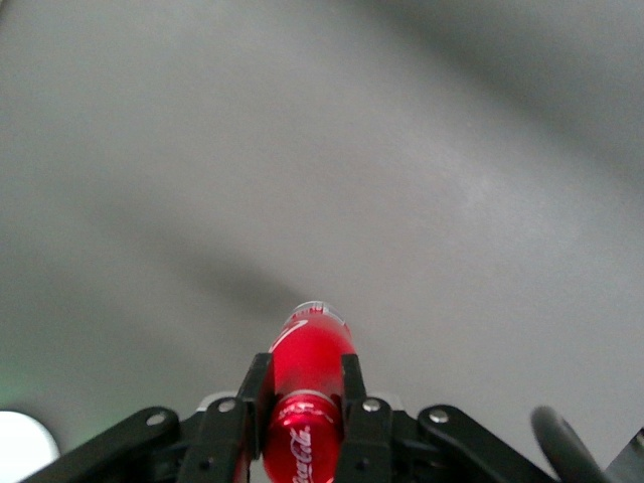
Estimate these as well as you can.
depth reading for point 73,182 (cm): 51.5
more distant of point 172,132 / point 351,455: point 172,132
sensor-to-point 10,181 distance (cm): 52.2
